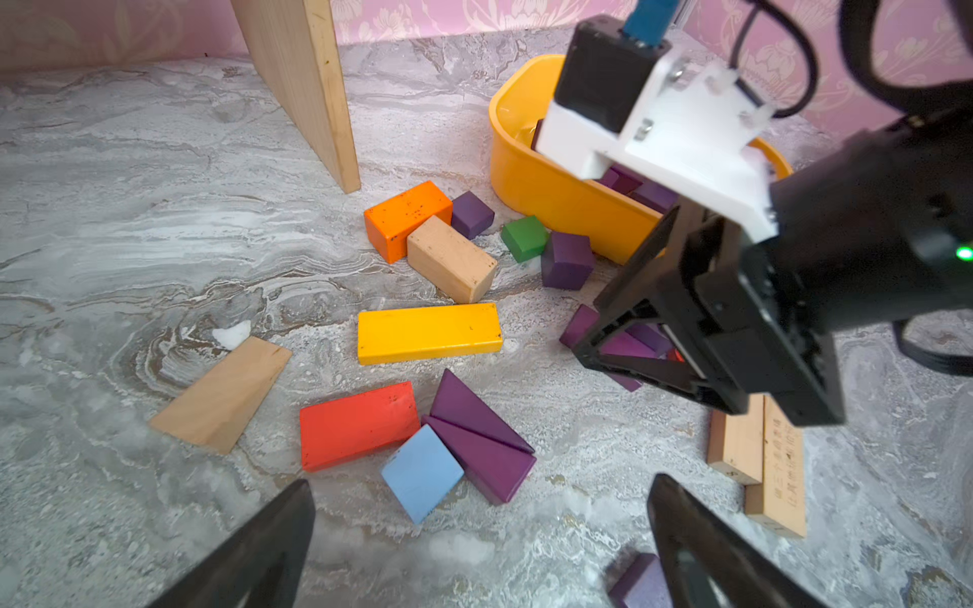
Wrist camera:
- gap fingertips the purple cube at (569, 258): 18.1cm
- fingertips → the red block at (349, 427): 11.4cm
- horizontal and vertical gripper correction for the green block at (525, 233): right: 3.4cm; up: 0.8cm
- approach-axis distance from the fingertips to the green block at (525, 233): 20.4cm
- camera-to-light blue block at (423, 471) distance: 16.4cm
